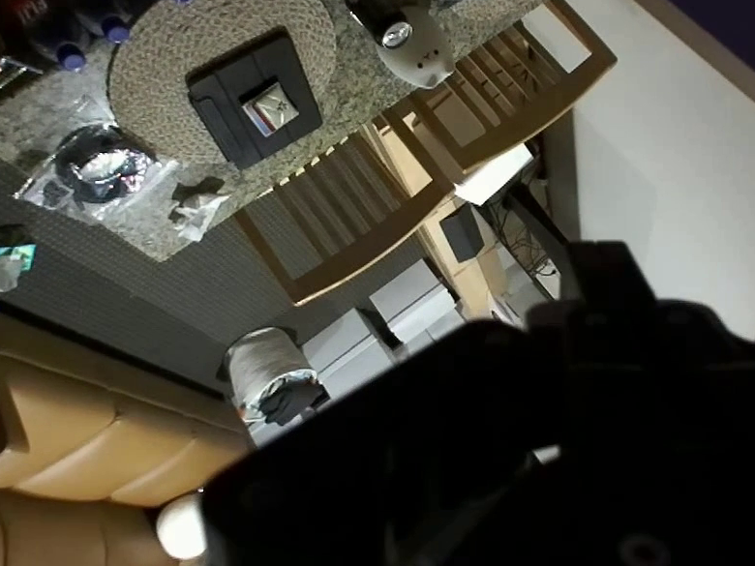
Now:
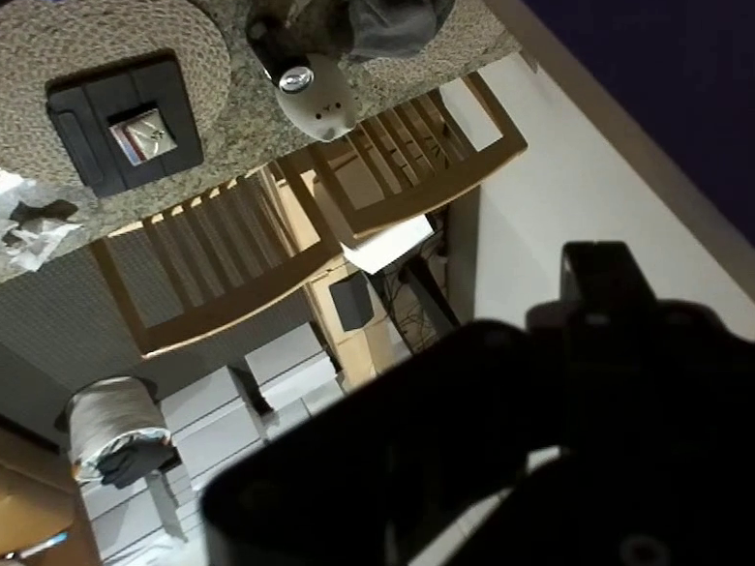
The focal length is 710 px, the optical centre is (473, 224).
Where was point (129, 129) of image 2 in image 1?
[258, 104]
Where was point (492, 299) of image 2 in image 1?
[595, 216]
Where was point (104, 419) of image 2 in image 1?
[258, 366]
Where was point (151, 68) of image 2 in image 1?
[268, 46]
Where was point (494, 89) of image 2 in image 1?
[577, 9]
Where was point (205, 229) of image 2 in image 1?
[328, 185]
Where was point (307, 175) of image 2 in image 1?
[408, 118]
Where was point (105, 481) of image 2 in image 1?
[268, 420]
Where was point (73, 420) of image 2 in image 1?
[231, 370]
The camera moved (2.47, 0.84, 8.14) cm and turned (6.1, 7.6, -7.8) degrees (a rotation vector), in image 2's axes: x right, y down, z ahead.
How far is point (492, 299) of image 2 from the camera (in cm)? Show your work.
Match in image 1: (595, 216)
Lens distortion: small
Without the rotation = (595, 216) rotated by (-6.1, -7.6, 7.8) degrees = (495, 301)
Disparity in x = 495 - 492 = 3 px, too small to triangulate
Estimated depth ≈ 293.2 cm
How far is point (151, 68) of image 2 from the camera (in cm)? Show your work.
Match in image 1: (268, 46)
Lens distortion: small
Without the rotation = (268, 46) rotated by (-6.1, -7.6, 7.8) degrees = (190, 85)
Disparity in x = 190 - 151 = 39 px
Pixels from centre = 190 - 473 = -283 px
Depth = (focal length × move right - pixels from centre × move ahead) / disparity = (710 × 2.47 - (-283) × 8.14) / 39 = (1753.7 - (-2303.62)) / 39 = 4057.32 / 39 = 104.0 cm
